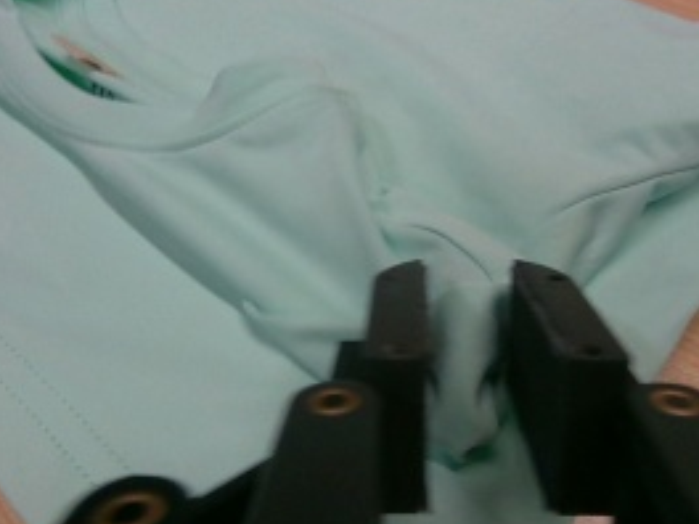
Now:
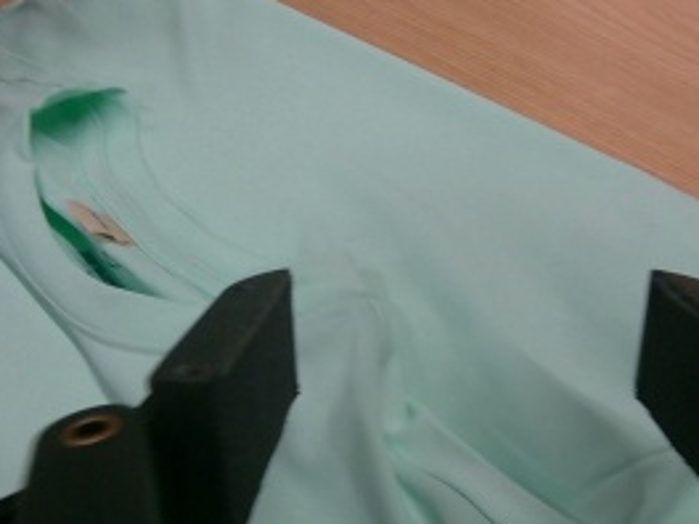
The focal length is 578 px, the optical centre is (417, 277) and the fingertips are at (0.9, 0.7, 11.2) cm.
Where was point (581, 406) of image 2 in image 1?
[541, 164]
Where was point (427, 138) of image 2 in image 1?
out of view
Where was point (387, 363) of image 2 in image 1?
[363, 149]
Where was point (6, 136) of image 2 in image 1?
out of view
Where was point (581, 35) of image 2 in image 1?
out of view
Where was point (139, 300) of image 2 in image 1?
[125, 108]
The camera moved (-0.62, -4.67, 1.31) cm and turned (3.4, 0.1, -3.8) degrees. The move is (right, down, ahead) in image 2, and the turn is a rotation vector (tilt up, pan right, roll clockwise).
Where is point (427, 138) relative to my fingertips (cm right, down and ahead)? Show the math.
In image 1: out of view, so can't triangulate
Depth by eye ~ 19.4 cm
Right of the camera = (x - centre x) * depth / focal length = (427 - 417) * 19.4 / 578 = 0.3 cm
Down from the camera = (y - centre y) * depth / focal length = (138 - 277) * 19.4 / 578 = -4.7 cm
Offset = (right, down, depth) - fingertips = (0.3, -4.7, 19.4) - (0.9, 0.7, 11.2) = (-0.6, -5.4, 8.2) cm
If I closed now, would that point be between the fingertips? no
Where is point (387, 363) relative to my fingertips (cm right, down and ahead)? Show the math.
In image 1: (363, 149)
Lens distortion: small
Without the rotation = (363, 149) rotated by (-3.4, -0.1, 3.8) degrees = (370, 181)
Parallax in y = 181 - 363 = -182 px
Pixels from centre = 181 - 277 = -96 px
Depth = (focal length * move down - pixels from centre * move ahead) / parallax = (578 * (-4.67) - (-96) * 1.31) / (-182) = (-2699.26 - (-125.76)) / (-182) = -2573.5 / (-182) = 14.1 cm
Right of the camera = (x - centre x) * depth / focal length = (387 - 417) * 14.1 / 578 = -0.7 cm
Down from the camera = (y - centre y) * depth / focal length = (363 - 277) * 14.1 / 578 = 2.1 cm
Offset = (right, down, depth) - fingertips = (-0.7, 2.1, 14.1) - (0.9, 0.7, 11.2) = (-1.6, 1.4, 2.9) cm
If I closed now, would that point be between the fingertips? no
